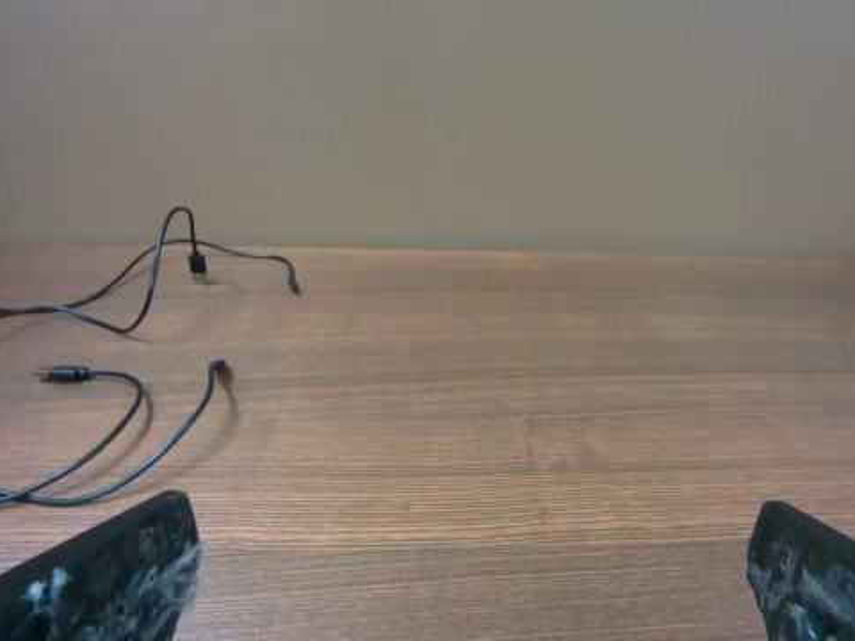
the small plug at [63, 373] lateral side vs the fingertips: left
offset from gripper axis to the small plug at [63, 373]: 28.8 centimetres left / 13.3 centimetres down
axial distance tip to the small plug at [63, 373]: 26.7 centimetres
